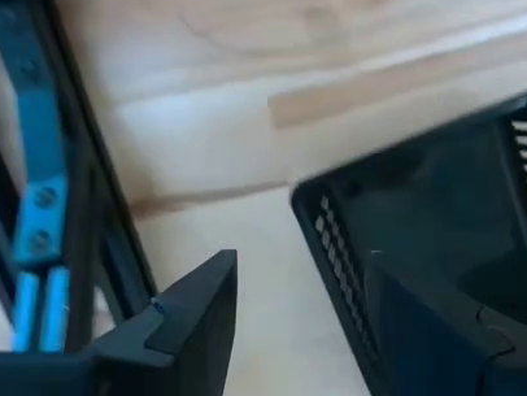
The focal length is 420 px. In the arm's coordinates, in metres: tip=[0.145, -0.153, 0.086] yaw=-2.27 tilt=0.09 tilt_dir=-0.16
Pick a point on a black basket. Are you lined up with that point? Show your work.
Black basket: at (491, 200)
Where the gripper would land: (304, 207)
Offset right in the image ≈ 0.094 m
Offset up in the image ≈ -0.010 m
Image right, in the arm's axes = (cos(yaw), sin(yaw)) = (cos(-2.27), sin(-2.27)) = (-0.644, -0.765)
Image up, in the arm's axes = (-sin(yaw), cos(yaw)) = (0.765, -0.644)
Move = offset right × image right + offset up × image up = 0.094 × (-0.644, -0.765) + (-0.010) × (0.765, -0.644) = (-0.068, -0.065) m
Goal = tip + move = (0.145, -0.153) + (-0.068, -0.065) = (0.077, -0.218) m
Length of the move = √((-0.068)² + (-0.065)²) = 0.094 m
Lined up (within 0.02 m)? 0.094 ≥ 0.02, so no
